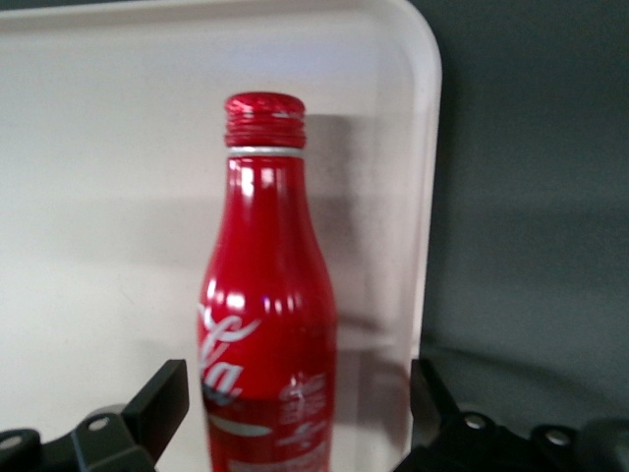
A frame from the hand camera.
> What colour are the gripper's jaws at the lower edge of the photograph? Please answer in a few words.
Black
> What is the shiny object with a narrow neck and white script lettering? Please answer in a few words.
A Coca-Cola bottle
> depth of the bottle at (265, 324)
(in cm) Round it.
I'd estimate 12 cm.
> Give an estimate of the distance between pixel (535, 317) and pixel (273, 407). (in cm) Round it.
Close to 10 cm.
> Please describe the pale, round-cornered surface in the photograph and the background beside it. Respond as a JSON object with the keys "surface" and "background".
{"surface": "off-white tray with a raised rim", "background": "plain dark grey-green surface"}
